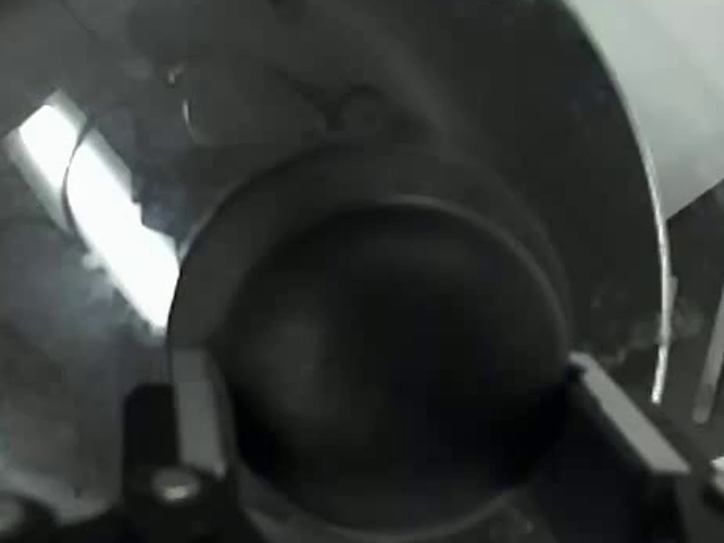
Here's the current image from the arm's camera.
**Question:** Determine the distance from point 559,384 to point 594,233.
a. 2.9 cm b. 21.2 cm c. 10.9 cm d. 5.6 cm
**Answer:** d.

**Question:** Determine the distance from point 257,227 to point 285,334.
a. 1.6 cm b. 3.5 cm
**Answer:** a.

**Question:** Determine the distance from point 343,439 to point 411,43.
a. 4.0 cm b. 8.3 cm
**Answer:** b.

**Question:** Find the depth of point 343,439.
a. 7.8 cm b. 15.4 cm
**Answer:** b.

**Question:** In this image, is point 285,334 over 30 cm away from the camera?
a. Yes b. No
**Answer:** b.

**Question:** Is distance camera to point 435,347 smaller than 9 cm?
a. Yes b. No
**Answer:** b.

